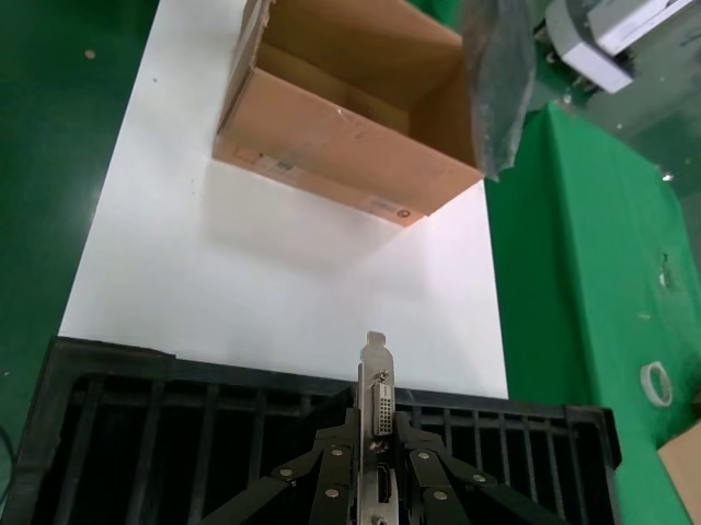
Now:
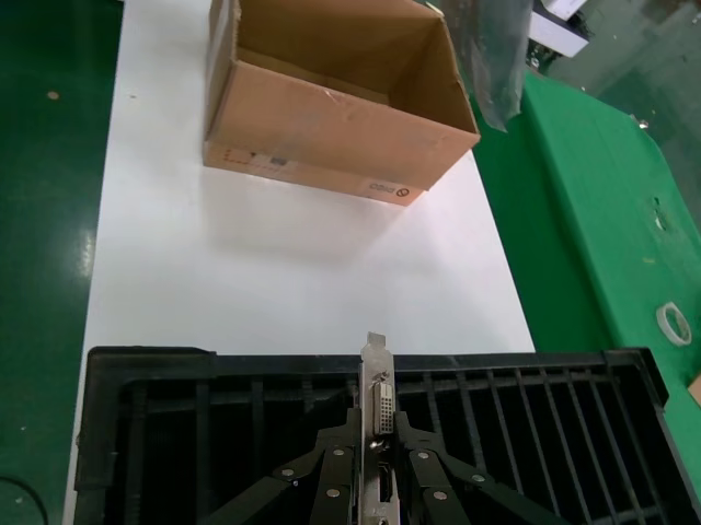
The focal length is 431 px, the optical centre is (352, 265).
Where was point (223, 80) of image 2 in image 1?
[240, 83]
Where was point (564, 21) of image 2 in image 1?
[611, 57]
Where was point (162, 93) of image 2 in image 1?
[184, 81]
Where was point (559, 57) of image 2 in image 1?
[600, 91]
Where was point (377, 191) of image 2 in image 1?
[378, 209]
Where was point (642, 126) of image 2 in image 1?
[666, 178]
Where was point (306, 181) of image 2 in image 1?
[309, 188]
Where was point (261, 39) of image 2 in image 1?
[291, 41]
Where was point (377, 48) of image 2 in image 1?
[404, 67]
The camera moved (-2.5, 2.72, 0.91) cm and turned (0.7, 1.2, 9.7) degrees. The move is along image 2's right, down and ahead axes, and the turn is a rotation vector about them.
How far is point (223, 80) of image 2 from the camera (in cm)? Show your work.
Same point in image 1: (240, 83)
Lens distortion: small
Without the rotation = (240, 83) rotated by (-0.7, -1.2, -9.7) degrees = (202, 110)
Parallax in y = 110 - 80 = 30 px
Pixels from centre = 110 - 265 = -155 px
Depth = (focal length * move down - pixels from centre * move ahead) / parallax = (431 * 2.72 - (-155) * 0.91) / 30 = (1172.32 - (-141.05)) / 30 = 1313.37 / 30 = 43.8 cm
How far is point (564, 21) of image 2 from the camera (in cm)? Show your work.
Same point in image 1: (611, 57)
Lens distortion: small
Without the rotation = (611, 57) rotated by (-0.7, -1.2, -9.7) degrees = (560, 27)
Parallax in y = 27 - 21 = 6 px, too small to triangulate
Depth ~ 288.6 cm
